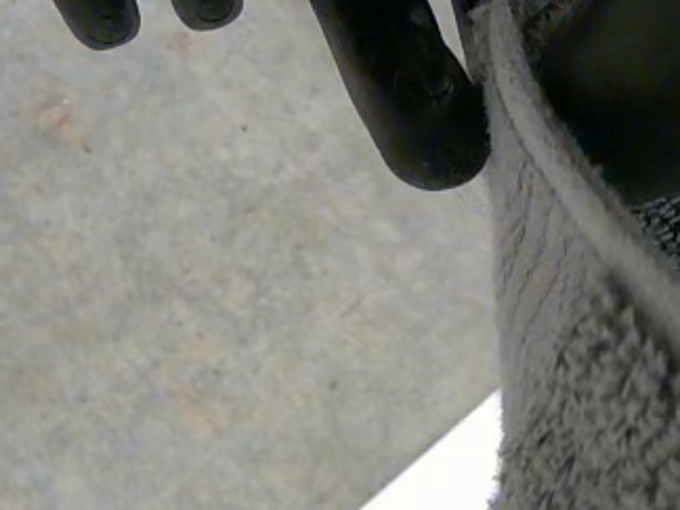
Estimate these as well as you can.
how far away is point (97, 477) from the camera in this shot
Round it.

Approximately 0.68 meters.

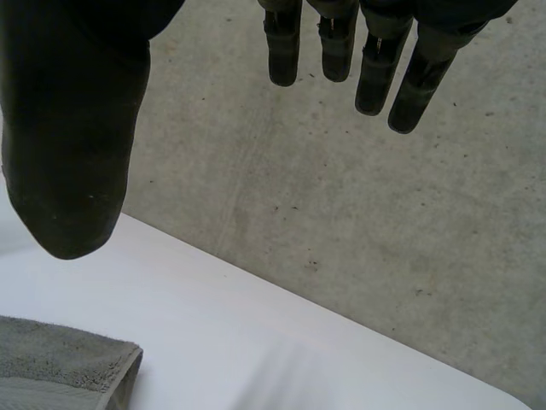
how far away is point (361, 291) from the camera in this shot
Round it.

Approximately 0.66 meters.

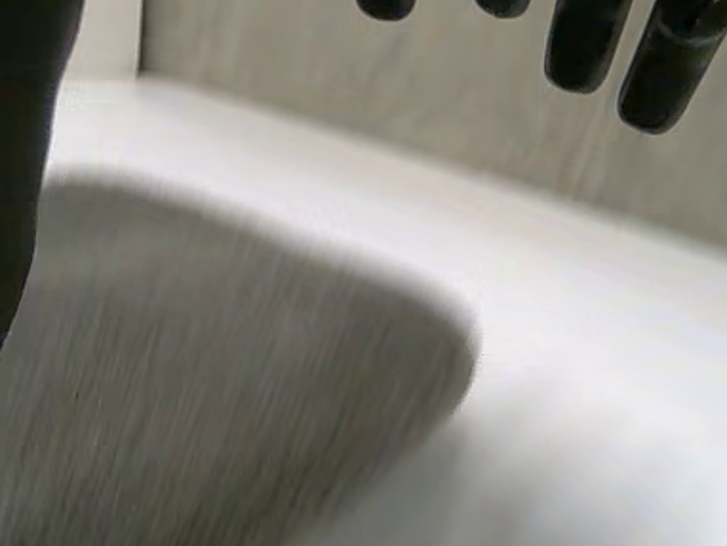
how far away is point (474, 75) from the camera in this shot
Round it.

Approximately 0.67 meters.

